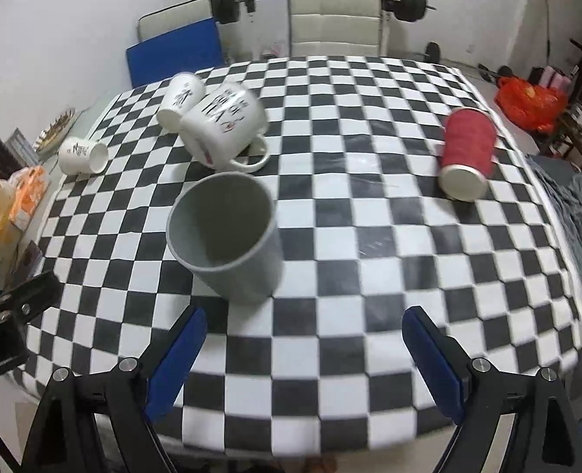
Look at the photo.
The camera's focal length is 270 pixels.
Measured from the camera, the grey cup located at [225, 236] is 9.5 inches away.
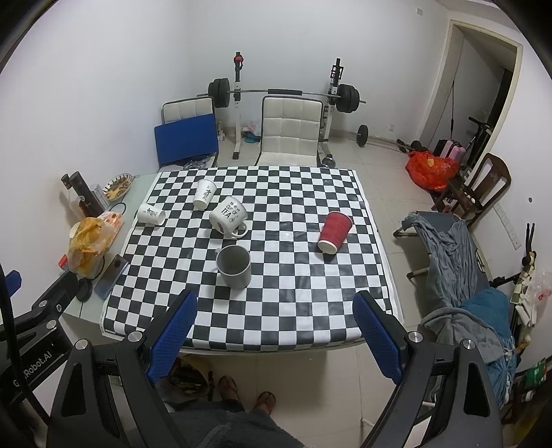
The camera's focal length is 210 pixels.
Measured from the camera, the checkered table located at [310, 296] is 22.2 inches away.
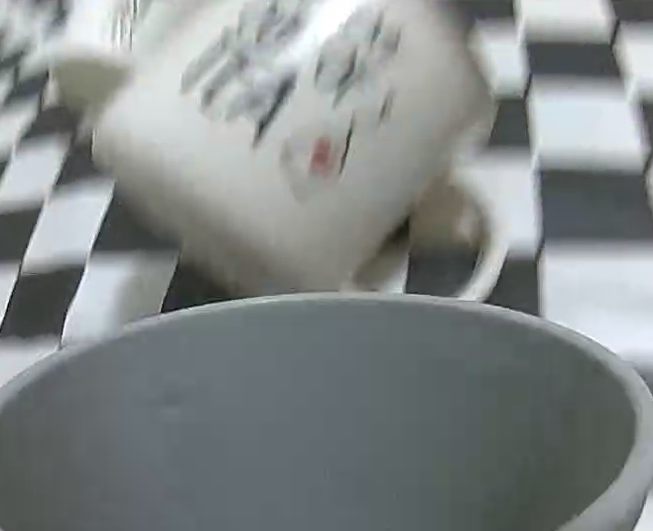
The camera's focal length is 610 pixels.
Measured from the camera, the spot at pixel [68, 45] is 9.3 inches away.
